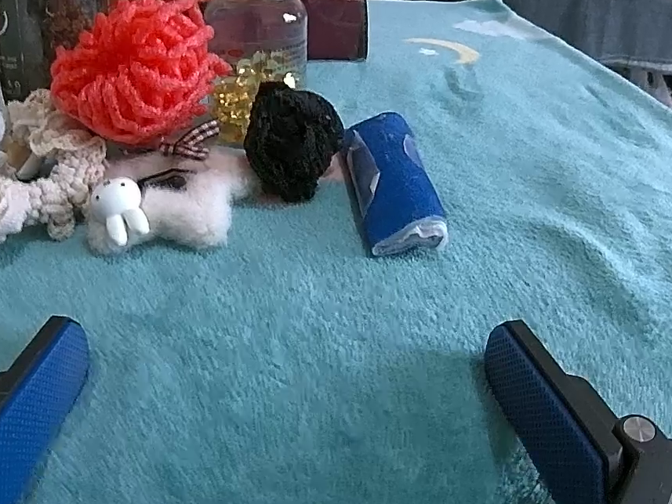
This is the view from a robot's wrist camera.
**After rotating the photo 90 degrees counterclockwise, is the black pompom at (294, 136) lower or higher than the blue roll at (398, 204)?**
lower

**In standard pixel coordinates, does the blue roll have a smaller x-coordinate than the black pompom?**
no

